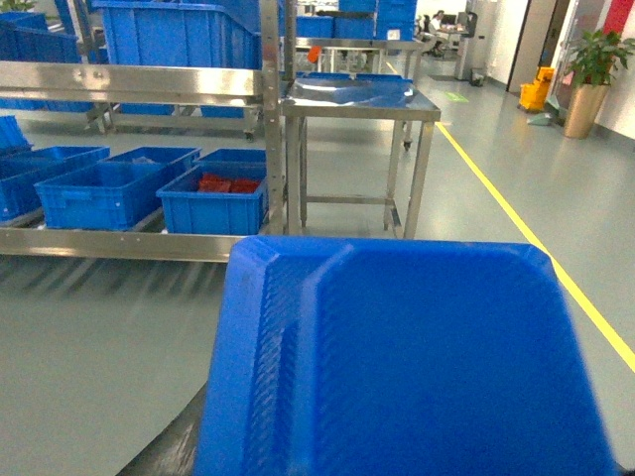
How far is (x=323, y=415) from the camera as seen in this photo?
61 mm

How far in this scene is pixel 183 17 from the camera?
1081 millimetres

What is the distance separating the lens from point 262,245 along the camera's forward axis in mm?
88

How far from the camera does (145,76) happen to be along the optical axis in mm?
1132

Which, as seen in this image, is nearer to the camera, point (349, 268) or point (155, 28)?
point (349, 268)

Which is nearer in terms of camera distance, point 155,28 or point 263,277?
point 263,277

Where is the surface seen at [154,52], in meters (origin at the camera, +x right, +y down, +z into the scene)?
(-0.485, -0.551, 1.119)

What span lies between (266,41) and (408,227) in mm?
847

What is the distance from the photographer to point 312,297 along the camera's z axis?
6.9cm

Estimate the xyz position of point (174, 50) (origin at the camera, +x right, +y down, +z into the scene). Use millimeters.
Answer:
(-428, -555, 1115)

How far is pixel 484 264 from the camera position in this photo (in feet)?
0.243

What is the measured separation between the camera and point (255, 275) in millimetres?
82

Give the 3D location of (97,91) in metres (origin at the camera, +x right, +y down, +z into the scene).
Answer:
(-0.664, -0.454, 1.153)

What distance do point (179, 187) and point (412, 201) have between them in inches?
35.48

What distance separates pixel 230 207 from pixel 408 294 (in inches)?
54.51

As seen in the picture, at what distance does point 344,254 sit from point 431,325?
2.0 centimetres

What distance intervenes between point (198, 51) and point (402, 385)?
4.110ft

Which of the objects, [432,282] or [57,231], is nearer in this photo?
[432,282]

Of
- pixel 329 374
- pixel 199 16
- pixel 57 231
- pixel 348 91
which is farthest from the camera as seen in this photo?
pixel 348 91

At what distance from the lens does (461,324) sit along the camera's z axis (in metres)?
0.070

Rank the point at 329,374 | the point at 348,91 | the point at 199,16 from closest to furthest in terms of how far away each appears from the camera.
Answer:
the point at 329,374 → the point at 199,16 → the point at 348,91

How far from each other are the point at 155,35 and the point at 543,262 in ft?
4.231

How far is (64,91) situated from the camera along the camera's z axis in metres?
1.157
